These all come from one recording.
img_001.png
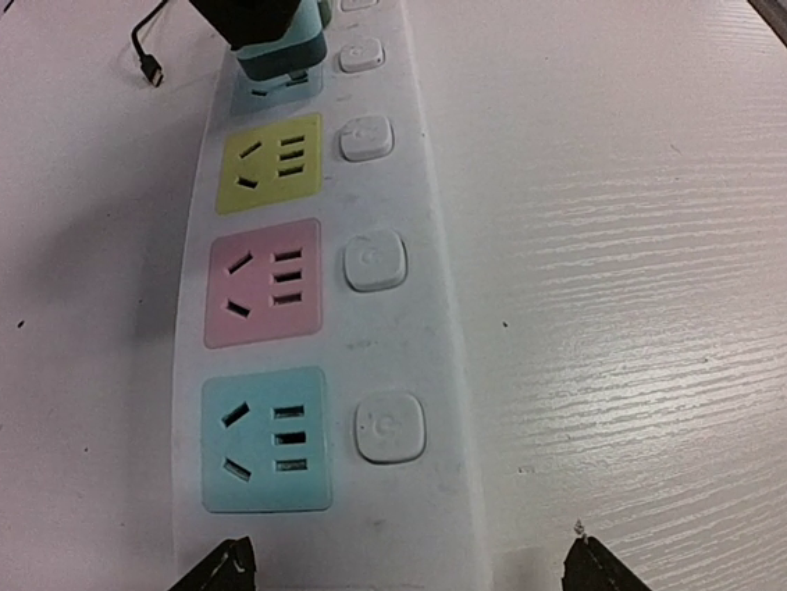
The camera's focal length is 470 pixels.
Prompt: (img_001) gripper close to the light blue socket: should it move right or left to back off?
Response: Right

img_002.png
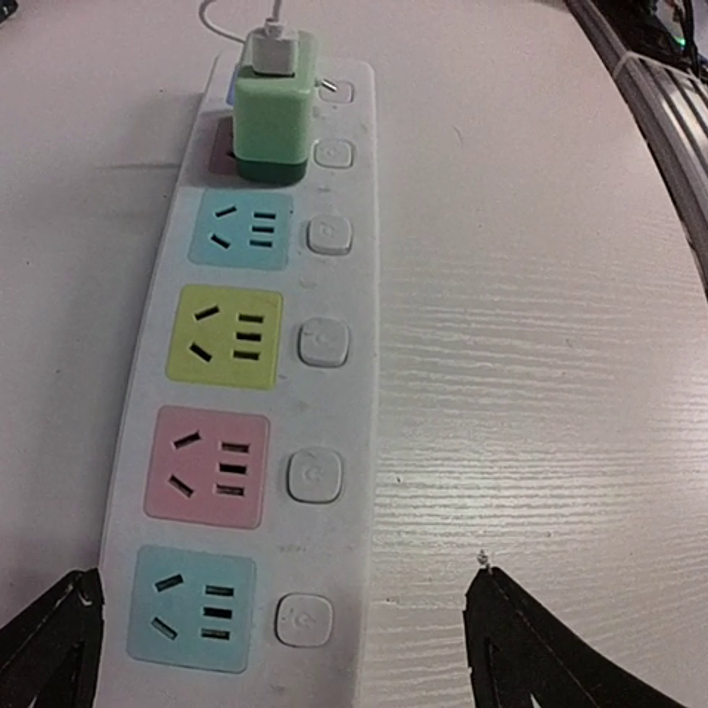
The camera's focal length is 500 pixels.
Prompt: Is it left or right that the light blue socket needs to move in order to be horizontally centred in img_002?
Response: Right

